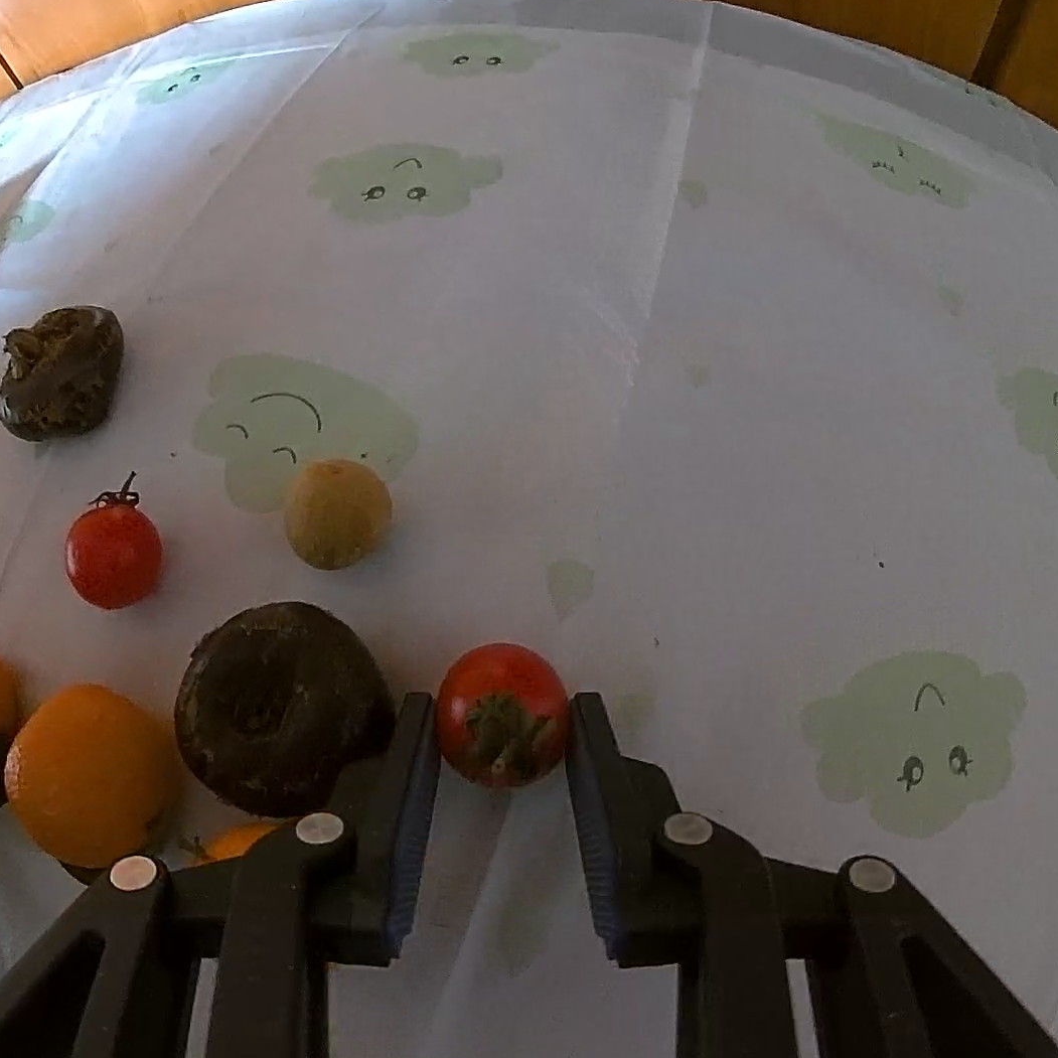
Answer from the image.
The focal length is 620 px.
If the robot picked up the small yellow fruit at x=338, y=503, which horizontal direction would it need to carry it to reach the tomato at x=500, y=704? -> right
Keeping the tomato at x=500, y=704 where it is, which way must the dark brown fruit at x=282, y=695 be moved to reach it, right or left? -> right
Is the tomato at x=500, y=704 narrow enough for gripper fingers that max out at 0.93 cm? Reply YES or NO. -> NO.
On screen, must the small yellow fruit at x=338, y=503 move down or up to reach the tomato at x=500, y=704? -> down
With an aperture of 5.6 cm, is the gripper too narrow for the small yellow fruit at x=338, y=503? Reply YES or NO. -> NO.
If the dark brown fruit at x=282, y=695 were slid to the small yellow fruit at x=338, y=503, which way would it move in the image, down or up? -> up
